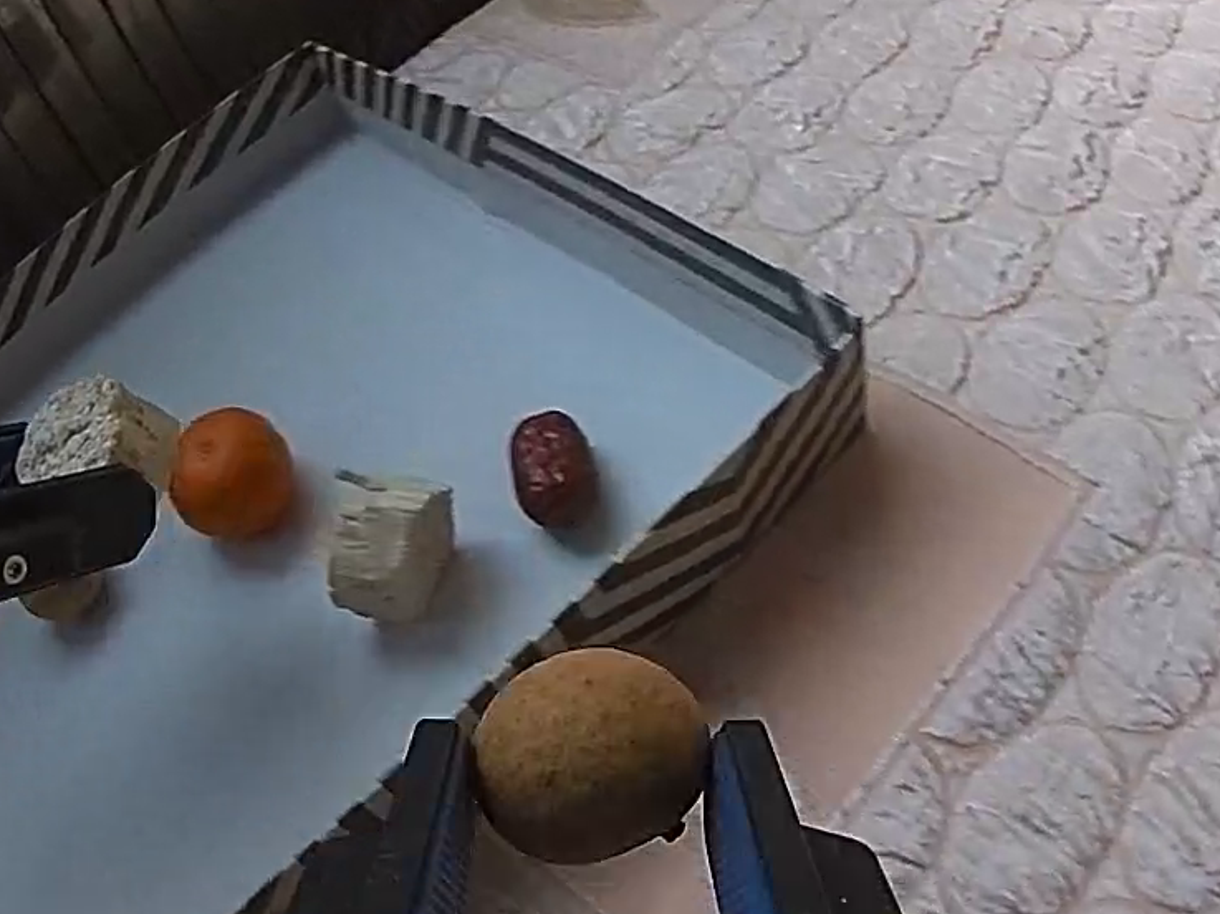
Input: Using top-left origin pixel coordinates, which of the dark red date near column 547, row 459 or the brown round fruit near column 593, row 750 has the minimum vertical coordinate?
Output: the dark red date
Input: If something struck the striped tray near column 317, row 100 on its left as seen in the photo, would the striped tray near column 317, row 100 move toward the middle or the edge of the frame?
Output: the middle
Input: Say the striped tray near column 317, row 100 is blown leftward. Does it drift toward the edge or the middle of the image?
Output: the edge
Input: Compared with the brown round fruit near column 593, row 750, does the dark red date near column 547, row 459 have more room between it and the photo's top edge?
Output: no
